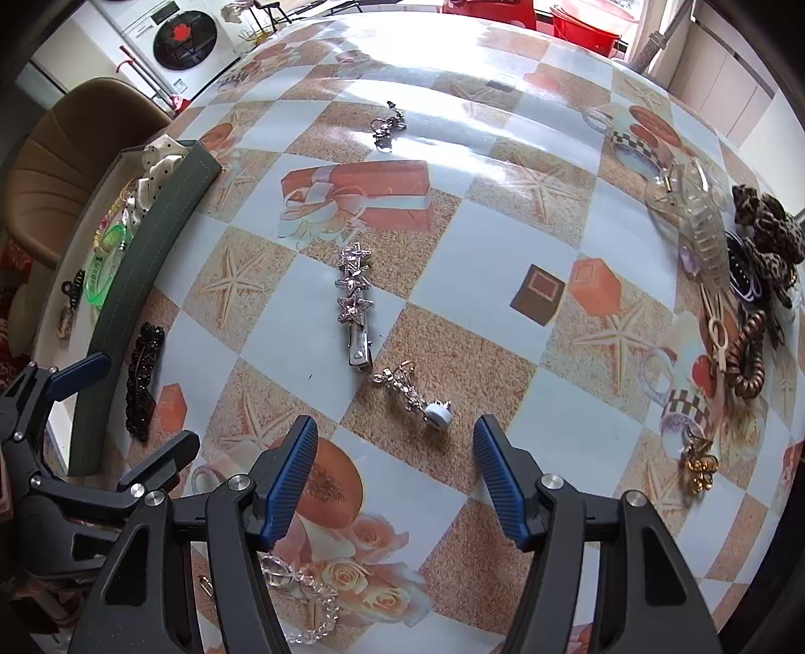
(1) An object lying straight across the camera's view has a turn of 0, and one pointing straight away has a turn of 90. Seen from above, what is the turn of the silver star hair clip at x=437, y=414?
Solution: Roughly 40°
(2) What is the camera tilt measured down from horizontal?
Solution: Roughly 73°
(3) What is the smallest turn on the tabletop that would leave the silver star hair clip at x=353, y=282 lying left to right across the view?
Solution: Roughly 83°
